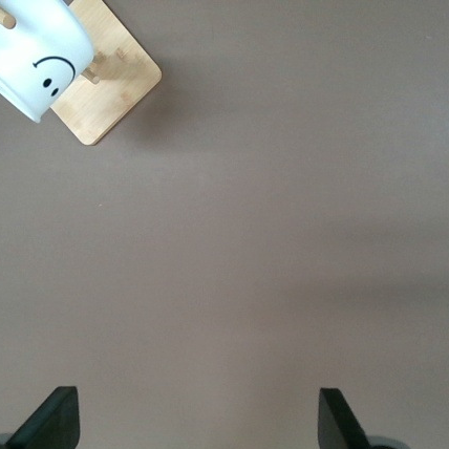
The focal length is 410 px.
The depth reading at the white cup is 33cm.
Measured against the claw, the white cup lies left.
